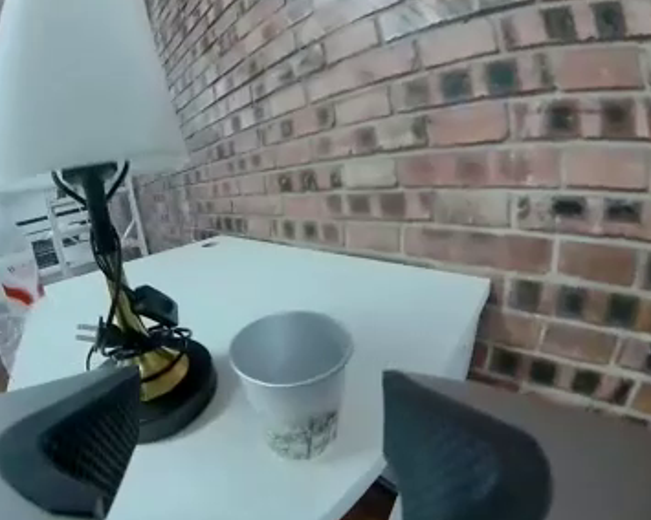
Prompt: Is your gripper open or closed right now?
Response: My gripper is open.

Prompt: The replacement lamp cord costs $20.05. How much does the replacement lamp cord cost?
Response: $20.05

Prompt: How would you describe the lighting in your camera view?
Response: Bright and even

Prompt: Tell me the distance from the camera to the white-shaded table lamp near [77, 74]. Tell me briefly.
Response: Maybe 0.094 metres.

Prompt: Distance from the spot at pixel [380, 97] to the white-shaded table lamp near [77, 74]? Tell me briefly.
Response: Roughly 0.444 metres in a straight line.

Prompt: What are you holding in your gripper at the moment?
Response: I'm not holding anything.

